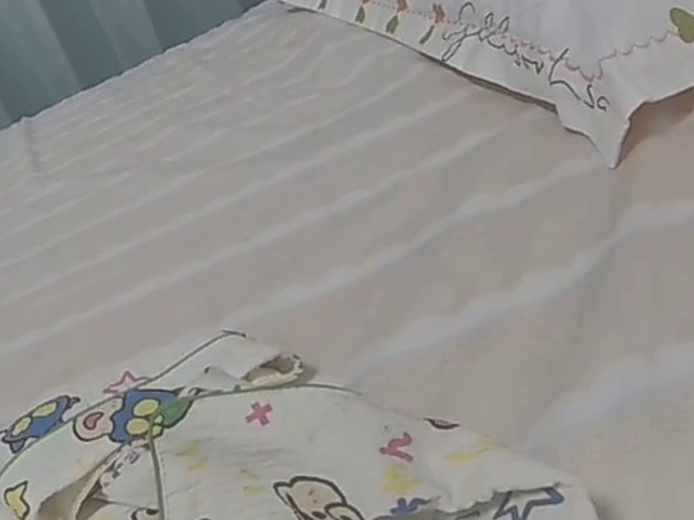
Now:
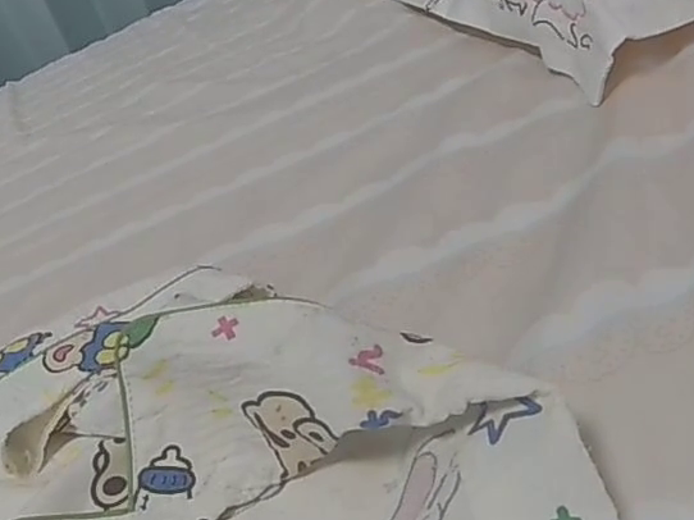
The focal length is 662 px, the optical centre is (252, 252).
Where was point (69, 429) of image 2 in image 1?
[101, 497]
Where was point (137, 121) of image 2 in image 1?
[155, 167]
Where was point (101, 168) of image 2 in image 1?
[121, 216]
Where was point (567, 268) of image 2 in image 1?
[586, 342]
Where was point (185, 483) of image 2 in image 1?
out of view
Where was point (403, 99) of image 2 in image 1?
[422, 155]
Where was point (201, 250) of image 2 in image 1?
[224, 310]
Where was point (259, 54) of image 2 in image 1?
[275, 100]
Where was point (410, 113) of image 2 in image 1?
[428, 171]
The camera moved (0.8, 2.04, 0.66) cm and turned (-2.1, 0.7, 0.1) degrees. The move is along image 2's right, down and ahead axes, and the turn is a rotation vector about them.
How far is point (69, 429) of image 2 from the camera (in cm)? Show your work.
Same point in image 1: (101, 497)
Lens distortion: too large to triangulate
Depth by eye ≈ 24.4 cm
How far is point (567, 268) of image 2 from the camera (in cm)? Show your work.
Same point in image 1: (586, 342)
Lens distortion: too large to triangulate
Depth by eye ≈ 24.1 cm
